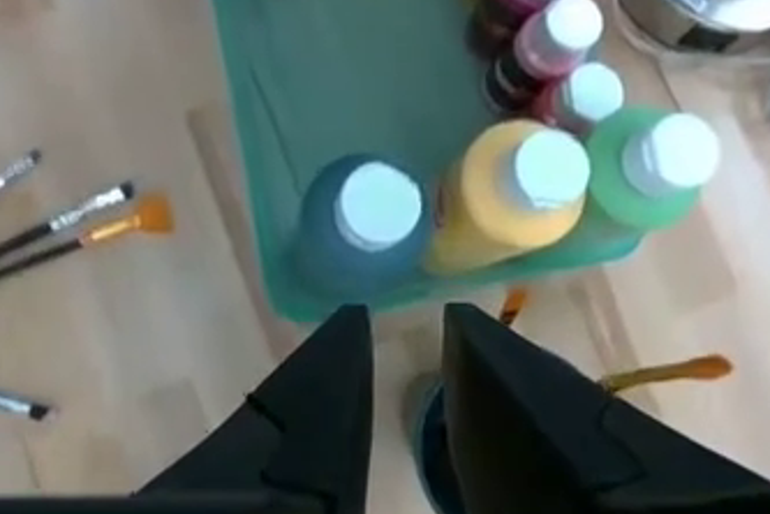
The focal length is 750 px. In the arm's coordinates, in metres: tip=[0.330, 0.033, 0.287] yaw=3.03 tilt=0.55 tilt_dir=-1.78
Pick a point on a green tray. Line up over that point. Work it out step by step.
Green tray: pixel (352, 68)
Spot straight below the gripper: (340, 350)
Gap right in the picture ≈ 0.006 m
Gap up in the picture ≈ 0.159 m
Picture right, in the arm's axes = (cos(yaw), sin(yaw)) = (cos(3.03), sin(3.03)) = (-0.994, 0.111)
Picture up, in the arm's axes = (-sin(yaw), cos(yaw)) = (-0.111, -0.994)
Move = gap right · picture right + gap up · picture up = 0.006 · (-0.994, 0.111) + 0.159 · (-0.111, -0.994) = (-0.024, -0.157) m
Goal = tip + move = (0.330, 0.033) + (-0.024, -0.157) = (0.306, -0.124) m
Distance to move = √((-0.024)² + (-0.157)²) = 0.159 m
Already lined up (within 0.02 m)? 0.159 ≥ 0.02, so no
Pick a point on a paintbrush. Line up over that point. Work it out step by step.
Paintbrush: pixel (149, 221)
Spot straight below the gripper: (340, 350)
Gap right in the picture ≈ -0.103 m
Gap up in the picture ≈ 0.068 m
Picture right, in the arm's axes = (cos(yaw), sin(yaw)) = (cos(3.03), sin(3.03)) = (-0.994, 0.111)
Picture up, in the arm's axes = (-sin(yaw), cos(yaw)) = (-0.111, -0.994)
Move = gap right · picture right + gap up · picture up = -0.103 · (-0.994, 0.111) + 0.068 · (-0.111, -0.994) = (0.095, -0.079) m
Goal = tip + move = (0.330, 0.033) + (0.095, -0.079) = (0.425, -0.046) m
Distance to move = √(0.095² + (-0.079)²) = 0.124 m
Already lined up (within 0.02 m)? 0.124 ≥ 0.02, so no
